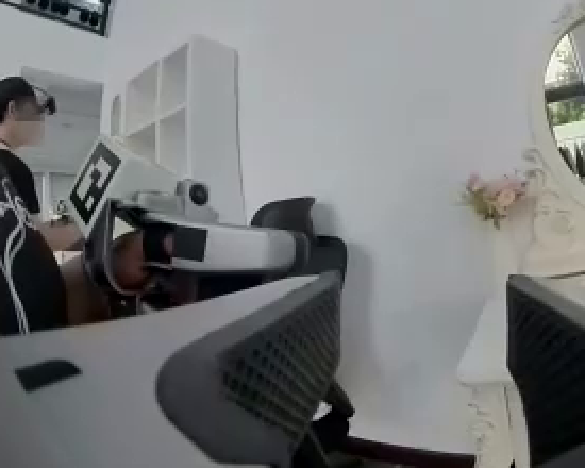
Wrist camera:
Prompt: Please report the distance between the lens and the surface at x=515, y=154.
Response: 29.6 inches.

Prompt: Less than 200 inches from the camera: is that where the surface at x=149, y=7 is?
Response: Yes.

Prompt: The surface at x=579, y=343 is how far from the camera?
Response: 2.4 inches.

